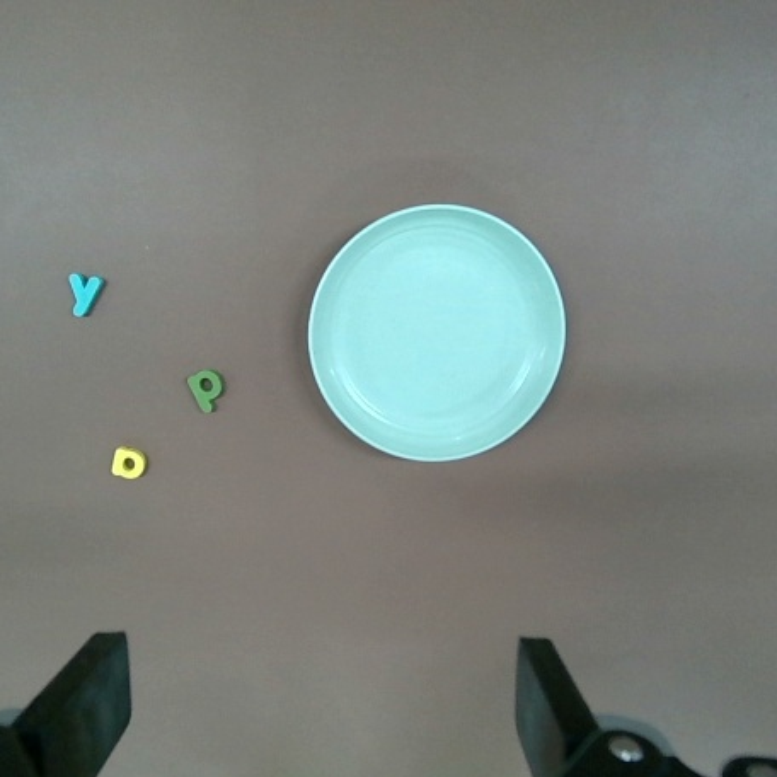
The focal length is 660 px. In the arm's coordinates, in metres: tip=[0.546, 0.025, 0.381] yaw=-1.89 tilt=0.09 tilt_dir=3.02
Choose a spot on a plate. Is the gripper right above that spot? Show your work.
Plate: at (438, 310)
Going straight down, the gripper lands at: (345, 391)
Gap right in the image: about 0.075 m
Gap up in the image: about 0.063 m
Image right, in the arm's axes = (cos(yaw), sin(yaw)) = (cos(-1.89), sin(-1.89)) = (-0.314, -0.949)
Image up, in the arm's axes = (-sin(yaw), cos(yaw)) = (0.949, -0.314)
Move = gap right * image right + gap up * image up = 0.075 * (-0.314, -0.949) + 0.063 * (0.949, -0.314) = (0.036, -0.091) m
Goal = tip + move = (0.546, 0.025) + (0.036, -0.091) = (0.582, -0.066) m
Length of the move = sqrt(0.036^2 + (-0.091)^2) = 0.098 m
Lined up (within 0.02 m)? 0.098 >= 0.02, so no
